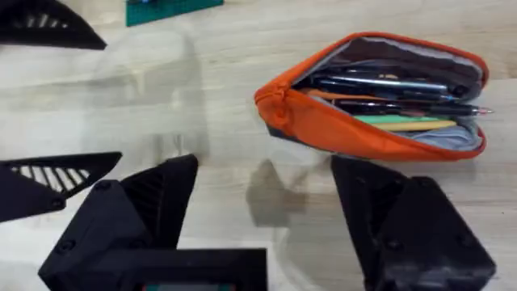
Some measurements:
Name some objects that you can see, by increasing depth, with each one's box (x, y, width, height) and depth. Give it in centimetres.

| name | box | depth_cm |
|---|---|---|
| orange pencil case | [254, 32, 235, 129] | 29.4 |
| black pen | [311, 74, 148, 28] | 30.4 |
| yellow pen | [371, 120, 85, 12] | 30.6 |
| black pen | [327, 99, 166, 17] | 31.7 |
| green pen | [353, 115, 94, 9] | 31.8 |

